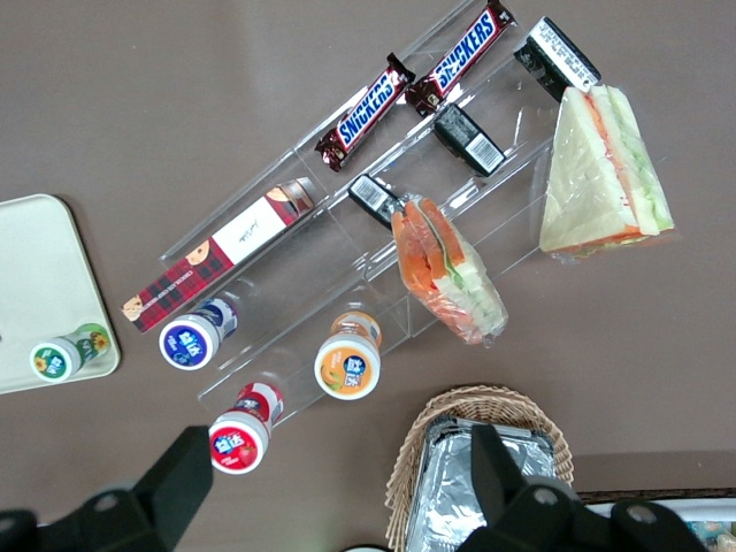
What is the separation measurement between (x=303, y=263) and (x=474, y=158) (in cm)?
27.3

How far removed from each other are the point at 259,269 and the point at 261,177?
121mm

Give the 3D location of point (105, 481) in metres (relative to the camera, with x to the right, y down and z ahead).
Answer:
(-0.425, 0.325, 0.696)

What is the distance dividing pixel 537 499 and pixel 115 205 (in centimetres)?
64.3

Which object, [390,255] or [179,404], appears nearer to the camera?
[390,255]

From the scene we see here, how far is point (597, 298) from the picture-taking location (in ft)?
1.876

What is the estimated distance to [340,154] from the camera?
51.4 centimetres

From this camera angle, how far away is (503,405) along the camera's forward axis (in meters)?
0.584

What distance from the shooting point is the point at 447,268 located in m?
0.320

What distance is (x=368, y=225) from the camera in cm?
56.8

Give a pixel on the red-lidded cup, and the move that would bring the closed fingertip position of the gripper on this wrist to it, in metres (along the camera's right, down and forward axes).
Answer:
(237, 437), offset (-0.110, 0.089, 0.236)

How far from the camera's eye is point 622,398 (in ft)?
1.969

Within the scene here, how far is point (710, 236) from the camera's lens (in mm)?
543

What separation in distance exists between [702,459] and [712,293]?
0.789 ft

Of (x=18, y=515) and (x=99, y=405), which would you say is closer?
(x=18, y=515)

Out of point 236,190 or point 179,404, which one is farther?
point 179,404

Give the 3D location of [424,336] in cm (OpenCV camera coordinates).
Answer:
(7.0, 8.1, 60.2)

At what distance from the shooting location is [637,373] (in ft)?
1.937
